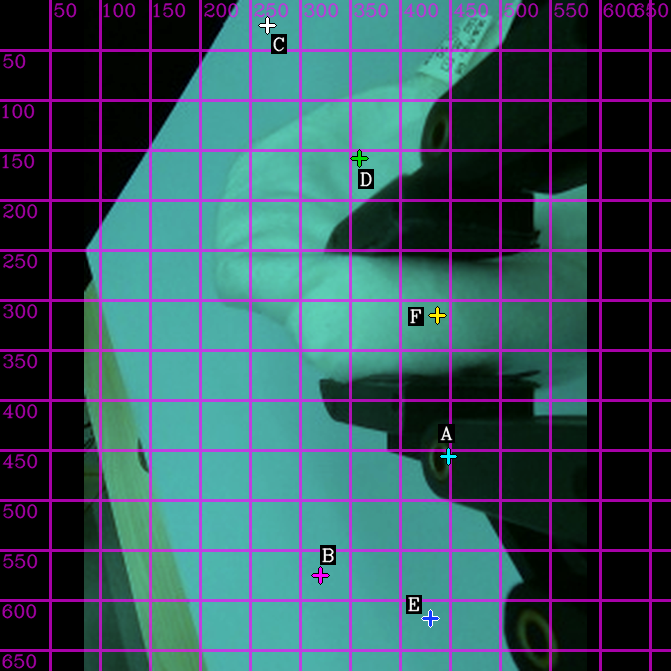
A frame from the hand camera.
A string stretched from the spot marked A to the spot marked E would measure 195 mm.
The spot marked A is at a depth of 68 mm.
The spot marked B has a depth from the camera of 264 mm.
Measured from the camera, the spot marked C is 414 mm away.
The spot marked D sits 152 mm from the camera.
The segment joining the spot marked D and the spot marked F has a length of 84 mm.
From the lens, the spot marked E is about 221 mm away.
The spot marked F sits 85 mm from the camera.
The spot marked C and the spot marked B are 415 mm apart.
